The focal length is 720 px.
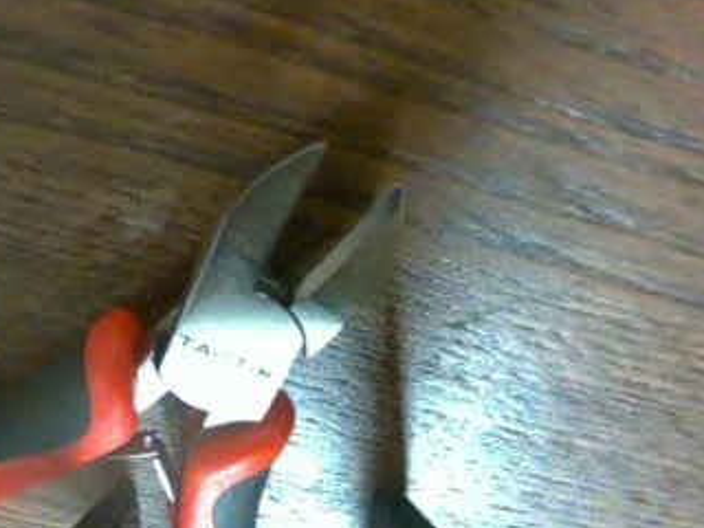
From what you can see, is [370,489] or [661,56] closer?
[661,56]

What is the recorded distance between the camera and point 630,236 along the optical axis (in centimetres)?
8.1

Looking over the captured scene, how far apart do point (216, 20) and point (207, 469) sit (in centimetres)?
4.9

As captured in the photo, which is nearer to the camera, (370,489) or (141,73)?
(141,73)

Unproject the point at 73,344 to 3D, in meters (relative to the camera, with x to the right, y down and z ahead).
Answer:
(-0.032, 0.009, 0.079)

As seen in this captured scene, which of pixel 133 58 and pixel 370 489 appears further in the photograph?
pixel 370 489

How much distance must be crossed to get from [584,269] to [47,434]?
0.209ft

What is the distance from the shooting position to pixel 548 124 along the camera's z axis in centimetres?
7.4

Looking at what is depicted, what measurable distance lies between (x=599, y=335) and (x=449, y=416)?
0.065ft

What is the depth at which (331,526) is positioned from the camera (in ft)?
0.319

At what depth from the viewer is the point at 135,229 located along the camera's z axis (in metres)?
0.073

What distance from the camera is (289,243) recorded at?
7.4cm

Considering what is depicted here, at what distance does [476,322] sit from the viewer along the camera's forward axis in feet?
0.275

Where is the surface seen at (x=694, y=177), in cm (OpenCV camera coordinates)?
(3.4, -0.9, 7.8)

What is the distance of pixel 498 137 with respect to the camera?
0.241 ft

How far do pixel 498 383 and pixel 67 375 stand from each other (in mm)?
51

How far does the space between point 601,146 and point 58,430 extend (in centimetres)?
6.7

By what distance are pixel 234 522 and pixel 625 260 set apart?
54 millimetres

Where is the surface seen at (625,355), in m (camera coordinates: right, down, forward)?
(0.031, 0.011, 0.088)

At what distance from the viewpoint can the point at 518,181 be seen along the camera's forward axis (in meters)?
0.076

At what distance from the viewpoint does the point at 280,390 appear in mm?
81
